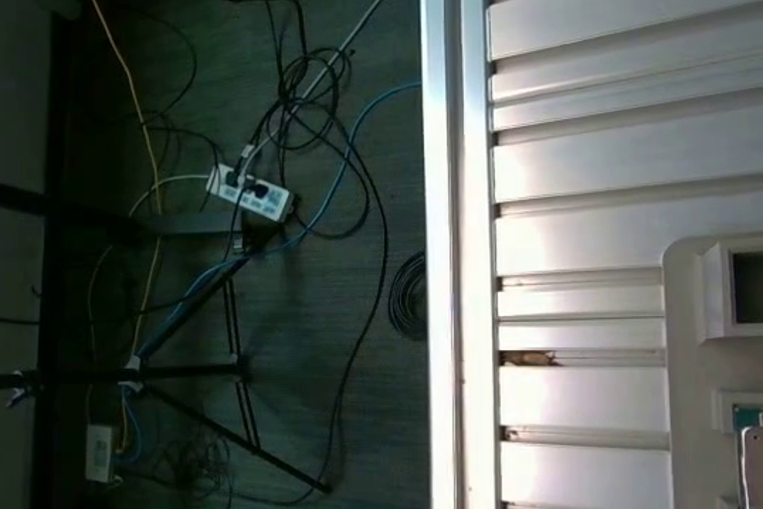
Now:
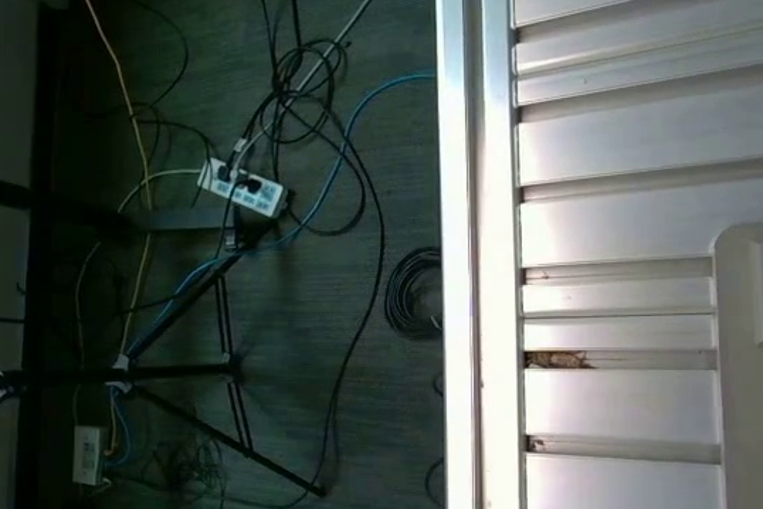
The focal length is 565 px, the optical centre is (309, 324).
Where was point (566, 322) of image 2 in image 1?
[537, 324]
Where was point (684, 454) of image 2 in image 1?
[639, 442]
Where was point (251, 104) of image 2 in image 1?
[258, 111]
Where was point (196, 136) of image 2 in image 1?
[204, 143]
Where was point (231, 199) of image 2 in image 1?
[239, 203]
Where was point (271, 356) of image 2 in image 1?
[277, 356]
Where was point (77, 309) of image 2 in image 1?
[89, 311]
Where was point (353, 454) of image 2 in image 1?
[357, 451]
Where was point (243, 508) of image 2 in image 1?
[250, 503]
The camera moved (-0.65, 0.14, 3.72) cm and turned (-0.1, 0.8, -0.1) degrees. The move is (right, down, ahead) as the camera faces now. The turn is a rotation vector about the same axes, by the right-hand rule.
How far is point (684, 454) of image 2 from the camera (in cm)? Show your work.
In image 1: (639, 442)
Lens distortion: small
With the camera's turn undone = (639, 442) rotated by (0.1, -0.8, 0.1) degrees = (628, 441)
Shift in x = 628 - 684 = -56 px
Pixels from centre = 628 - 309 = 319 px
Depth = (focal length * move right - pixels from centre * move ahead) / shift = (565 * (-0.65) - 319 * 3.72) / (-56) = (-367.25 - 1186.68) / (-56) = -1553.93 / (-56) = 27.7 cm
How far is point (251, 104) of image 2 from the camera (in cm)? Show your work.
In image 1: (258, 111)
Lens distortion: small
With the camera's turn undone = (258, 111) rotated by (0.1, -0.8, 0.1) degrees = (250, 109)
Shift in y = 109 - 104 = 5 px, too small to triangulate
Estimated depth: about 126.0 cm
